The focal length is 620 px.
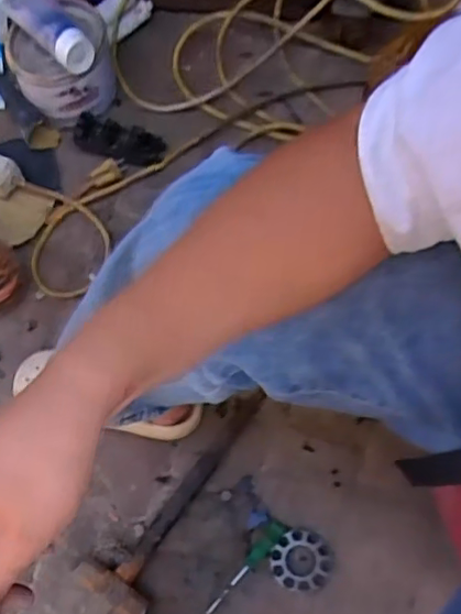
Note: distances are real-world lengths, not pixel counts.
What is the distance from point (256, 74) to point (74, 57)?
0.906 feet

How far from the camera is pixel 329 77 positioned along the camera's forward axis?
1.069 m

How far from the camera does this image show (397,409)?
489 millimetres

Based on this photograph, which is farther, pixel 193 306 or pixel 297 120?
pixel 297 120

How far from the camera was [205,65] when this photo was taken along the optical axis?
1.042 meters

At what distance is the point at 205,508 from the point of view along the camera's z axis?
783 millimetres

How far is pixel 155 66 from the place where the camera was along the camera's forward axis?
3.625 ft

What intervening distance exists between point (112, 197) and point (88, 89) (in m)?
0.154

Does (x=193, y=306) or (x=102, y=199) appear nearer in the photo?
(x=193, y=306)

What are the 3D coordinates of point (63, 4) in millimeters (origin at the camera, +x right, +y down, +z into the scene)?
(-245, -416, 969)

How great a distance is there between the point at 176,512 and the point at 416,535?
30.7 centimetres

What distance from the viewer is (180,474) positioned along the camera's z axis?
31.55 inches

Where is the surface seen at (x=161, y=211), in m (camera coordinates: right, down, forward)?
(-0.047, -0.058, 0.419)

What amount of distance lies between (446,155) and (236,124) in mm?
750

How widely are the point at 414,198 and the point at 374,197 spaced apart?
2.1 centimetres

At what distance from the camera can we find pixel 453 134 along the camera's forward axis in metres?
0.282

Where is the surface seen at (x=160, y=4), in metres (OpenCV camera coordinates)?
(-0.116, -0.446, 1.059)

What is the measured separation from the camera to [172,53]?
109.3cm

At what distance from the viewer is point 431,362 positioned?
1.472 ft

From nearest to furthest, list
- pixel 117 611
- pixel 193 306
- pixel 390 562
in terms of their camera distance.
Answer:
pixel 193 306 < pixel 117 611 < pixel 390 562

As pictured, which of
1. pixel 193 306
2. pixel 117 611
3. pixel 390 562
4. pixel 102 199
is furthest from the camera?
pixel 102 199

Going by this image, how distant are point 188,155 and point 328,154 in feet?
2.083
